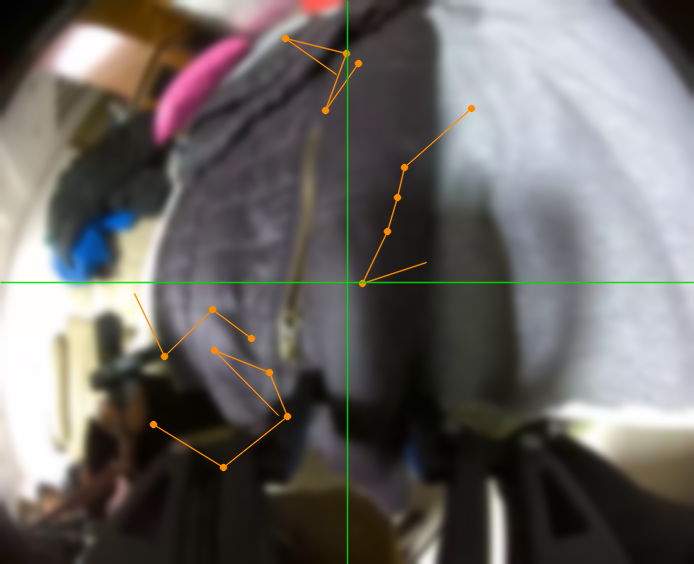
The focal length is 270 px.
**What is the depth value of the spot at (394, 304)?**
0.093 m.

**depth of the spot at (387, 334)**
0.092 m.

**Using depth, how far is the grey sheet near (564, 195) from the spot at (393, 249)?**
0.070 m.

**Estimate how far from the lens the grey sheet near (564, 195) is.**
0.067 m.

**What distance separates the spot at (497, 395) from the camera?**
0.096 m.

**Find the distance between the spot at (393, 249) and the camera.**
0.094 m.

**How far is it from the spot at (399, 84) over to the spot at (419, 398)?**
0.146 m.

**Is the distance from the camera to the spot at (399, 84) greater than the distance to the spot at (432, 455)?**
Yes.

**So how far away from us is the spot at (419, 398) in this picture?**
0.097 m.

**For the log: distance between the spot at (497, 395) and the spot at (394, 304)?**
0.060 m.

